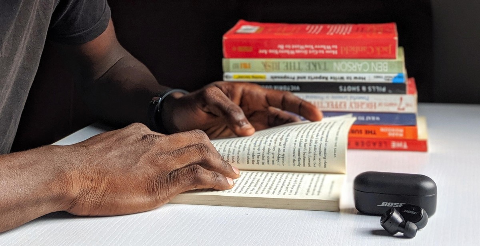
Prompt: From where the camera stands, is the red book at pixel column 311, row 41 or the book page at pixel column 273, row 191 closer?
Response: The book page.

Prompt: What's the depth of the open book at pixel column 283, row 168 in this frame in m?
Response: 0.900 m.

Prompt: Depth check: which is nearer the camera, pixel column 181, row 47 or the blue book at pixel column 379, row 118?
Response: The blue book at pixel column 379, row 118.

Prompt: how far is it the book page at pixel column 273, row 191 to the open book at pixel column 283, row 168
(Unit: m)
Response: 0.061 m.

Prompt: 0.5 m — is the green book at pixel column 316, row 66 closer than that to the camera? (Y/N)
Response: N.

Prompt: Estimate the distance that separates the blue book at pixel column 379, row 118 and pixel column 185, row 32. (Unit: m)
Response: 0.348 m.

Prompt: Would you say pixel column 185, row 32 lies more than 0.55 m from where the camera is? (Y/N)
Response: Y.

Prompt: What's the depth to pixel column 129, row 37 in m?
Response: 1.275 m.

